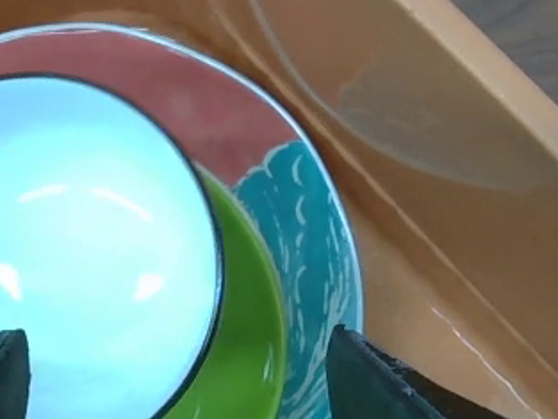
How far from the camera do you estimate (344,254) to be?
260 millimetres

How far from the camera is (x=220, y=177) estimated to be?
269 millimetres

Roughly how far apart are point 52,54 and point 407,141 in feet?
0.454

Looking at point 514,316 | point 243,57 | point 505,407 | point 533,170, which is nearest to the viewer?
point 533,170

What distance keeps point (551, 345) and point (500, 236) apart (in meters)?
0.055

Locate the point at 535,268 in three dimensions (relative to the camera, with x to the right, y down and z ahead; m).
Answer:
(0.069, 0.016, 0.201)

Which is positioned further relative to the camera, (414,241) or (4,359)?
(414,241)

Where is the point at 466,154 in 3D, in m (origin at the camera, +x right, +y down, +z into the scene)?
(0.046, -0.013, 0.182)

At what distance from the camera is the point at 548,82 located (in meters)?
0.326

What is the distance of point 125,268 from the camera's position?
196 millimetres

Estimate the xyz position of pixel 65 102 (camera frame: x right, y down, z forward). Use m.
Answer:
(-0.062, -0.031, 0.198)

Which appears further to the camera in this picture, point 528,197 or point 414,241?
point 414,241

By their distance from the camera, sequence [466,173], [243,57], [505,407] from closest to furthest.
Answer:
[466,173], [243,57], [505,407]

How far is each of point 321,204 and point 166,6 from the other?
0.315 ft

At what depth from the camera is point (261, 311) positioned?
24.1cm

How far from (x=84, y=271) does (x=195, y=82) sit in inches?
3.83

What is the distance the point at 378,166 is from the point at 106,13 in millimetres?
131

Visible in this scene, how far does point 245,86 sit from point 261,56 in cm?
1.4

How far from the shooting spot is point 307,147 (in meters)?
0.261

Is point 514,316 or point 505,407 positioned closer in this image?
point 514,316

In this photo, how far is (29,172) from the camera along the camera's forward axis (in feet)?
0.652

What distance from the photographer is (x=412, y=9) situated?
0.154 metres

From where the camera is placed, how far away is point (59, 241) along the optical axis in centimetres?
19.7
